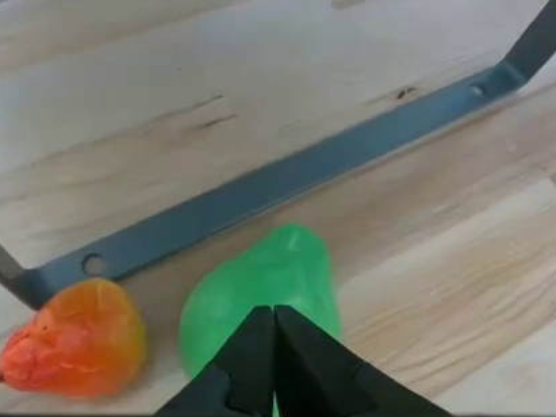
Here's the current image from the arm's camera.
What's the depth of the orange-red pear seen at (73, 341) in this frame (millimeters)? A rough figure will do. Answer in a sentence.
The distance between the lens and the orange-red pear seen at (73, 341) is 106 millimetres.
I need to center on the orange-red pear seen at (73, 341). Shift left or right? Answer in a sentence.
Aligning the TCP with the orange-red pear seen at (73, 341) requires a shift to the left.
